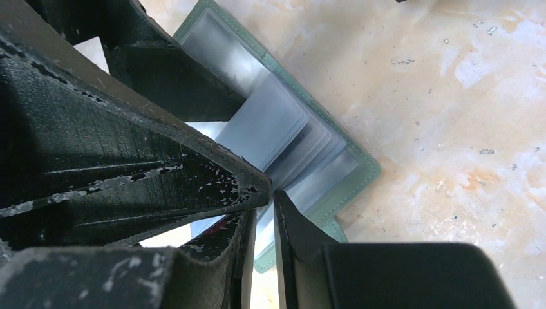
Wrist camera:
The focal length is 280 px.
> What is the depth separation between the point at [472, 259] and the point at [515, 62], the farther of the two (mm)? No need to be exact. Tell me briefly.
About 98 mm.
> How far are the point at [136, 31] and the point at [503, 198] from each other (mm)? No need to be exact. Answer in a sentence.
That's roughly 204 mm.
> Please determine how far apart the point at [396, 237] and the point at [47, 93] are. Use mm. No need to be exact. Tell me briefly.
approx 165 mm
> Determine whether the point at [47, 93] or the point at [136, 31] is closer to the camera. Tell me briefly.
The point at [47, 93], I think.
> Compute the depth of the point at [95, 49] in camera coordinates. Use mm. No need to be exact. Tell me briefly.
Roughly 146 mm.
> How far is the point at [396, 237] from where the picture was taken (mm)? No need to be exact. Tell me briefly.
Roughly 156 mm.
> Camera-to-point at [503, 198] range (mm)? No need to be exact. Answer in a sentence.
It's roughly 136 mm from the lens.
